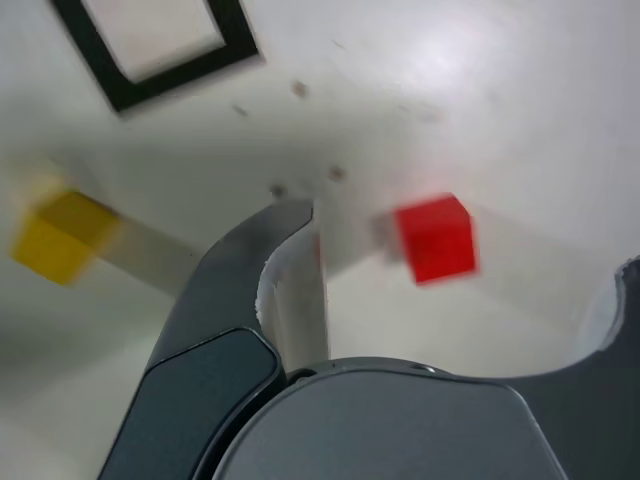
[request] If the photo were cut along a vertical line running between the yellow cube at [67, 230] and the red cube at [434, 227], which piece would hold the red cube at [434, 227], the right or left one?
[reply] Right
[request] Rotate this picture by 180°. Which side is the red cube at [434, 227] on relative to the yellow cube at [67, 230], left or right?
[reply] Left
